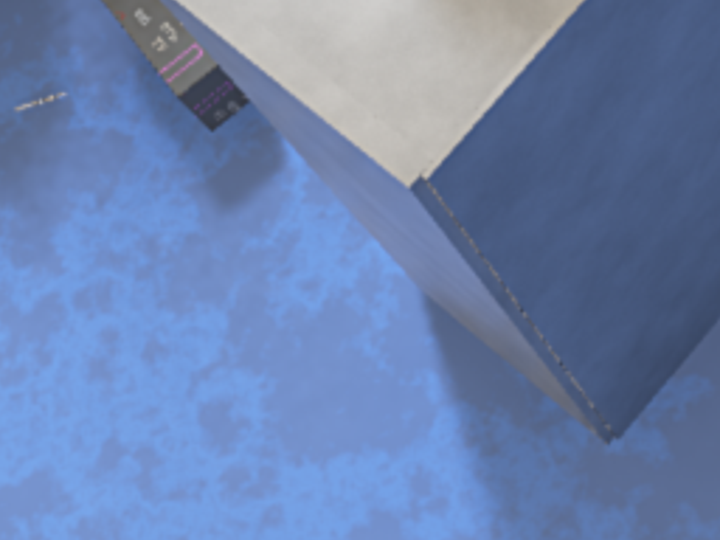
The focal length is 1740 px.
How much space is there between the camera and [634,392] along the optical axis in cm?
127.0

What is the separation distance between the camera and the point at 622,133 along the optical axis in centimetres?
93.3

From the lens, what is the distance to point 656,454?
4.289 ft

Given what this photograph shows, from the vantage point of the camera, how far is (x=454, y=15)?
2.657ft
